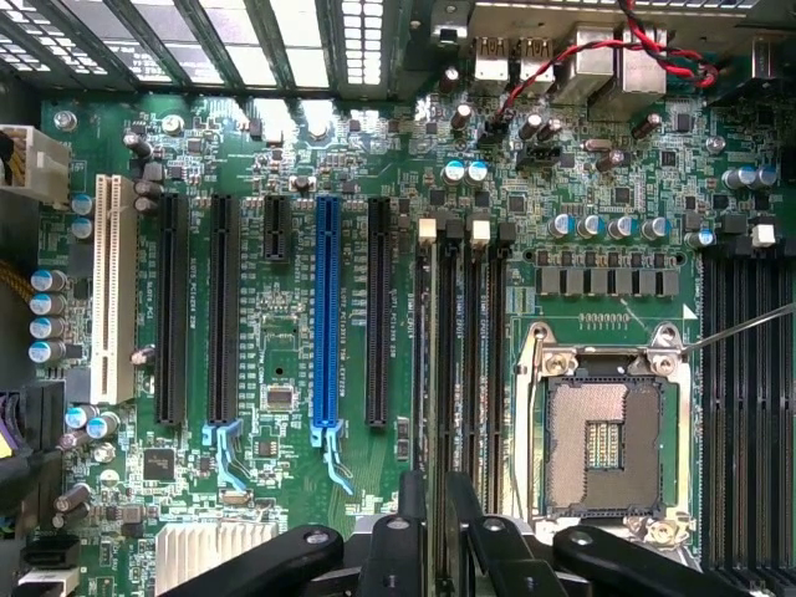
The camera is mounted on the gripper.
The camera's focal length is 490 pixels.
the bare CPU socket at <605, 435> aperture needed: 5 cm
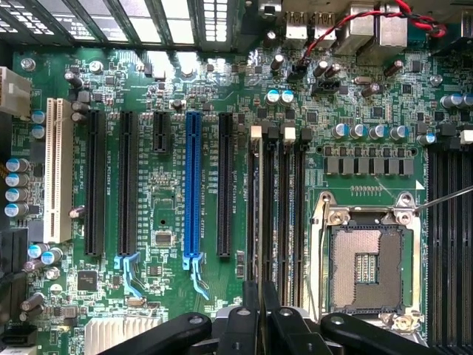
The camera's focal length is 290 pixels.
the empty processor socket at <369, 270> aperture needed: 5 cm
